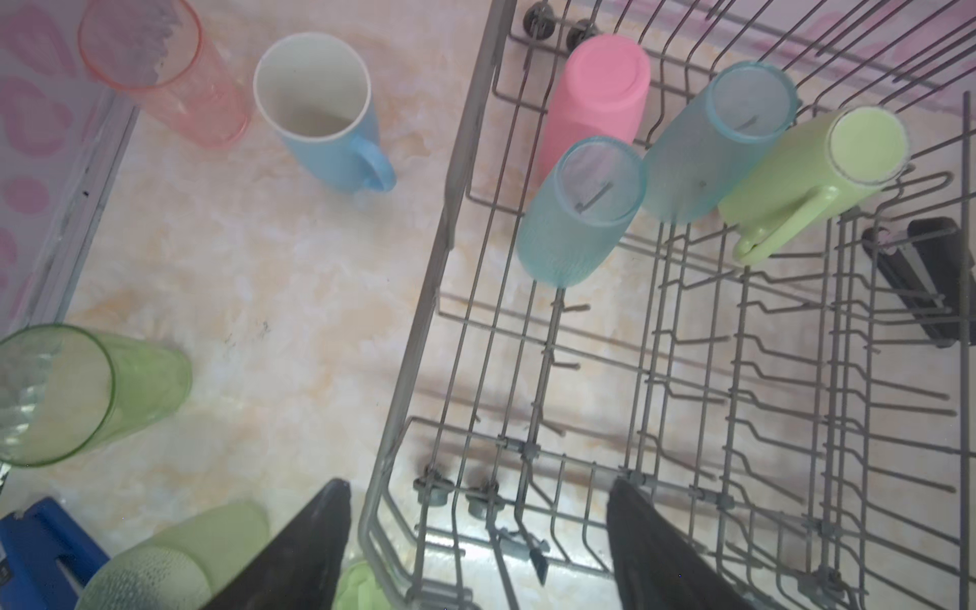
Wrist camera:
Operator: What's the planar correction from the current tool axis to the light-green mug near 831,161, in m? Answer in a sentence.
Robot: The in-plane displacement from the gripper axis to the light-green mug near 831,161 amounts to 0.262 metres right and 0.064 metres up.
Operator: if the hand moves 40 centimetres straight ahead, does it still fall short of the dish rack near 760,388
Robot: no
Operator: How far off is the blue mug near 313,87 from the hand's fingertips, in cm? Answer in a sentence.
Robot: The blue mug near 313,87 is located 33.4 centimetres from the end effector's fingertips.
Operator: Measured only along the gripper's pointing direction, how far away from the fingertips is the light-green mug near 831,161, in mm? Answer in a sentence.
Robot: The forward offset of the light-green mug near 831,161 from the gripper's fingertips along the approach axis is 199 millimetres.
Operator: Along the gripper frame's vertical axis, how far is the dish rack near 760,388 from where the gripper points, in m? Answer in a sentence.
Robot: The up/down offset of the dish rack near 760,388 from the tool axis, in the gripper's own frame, is 0.152 metres down.
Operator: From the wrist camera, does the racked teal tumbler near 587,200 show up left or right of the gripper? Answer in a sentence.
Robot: Relative to my fingers, the racked teal tumbler near 587,200 is on my right.
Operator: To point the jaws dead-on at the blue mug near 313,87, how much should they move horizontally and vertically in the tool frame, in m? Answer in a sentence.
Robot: The sideways and vertical offset from the gripper's axis to the blue mug near 313,87 is 0.136 metres left and 0.113 metres up.
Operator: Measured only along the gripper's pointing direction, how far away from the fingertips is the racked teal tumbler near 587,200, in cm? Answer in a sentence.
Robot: Looking down the gripper's axis, the fingertips are behind the racked teal tumbler near 587,200 by 15.6 centimetres.
